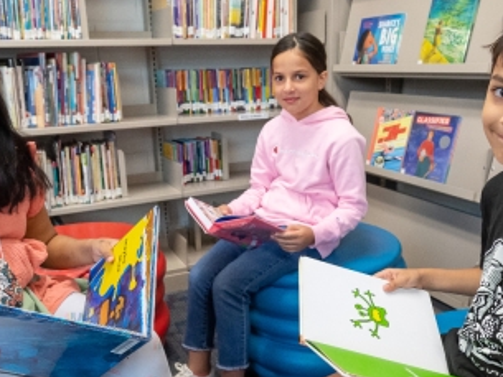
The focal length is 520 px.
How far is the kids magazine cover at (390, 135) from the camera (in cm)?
246.5
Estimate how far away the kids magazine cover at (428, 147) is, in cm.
225.0
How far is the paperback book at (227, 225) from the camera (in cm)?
159.3
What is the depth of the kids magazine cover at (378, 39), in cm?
246.0
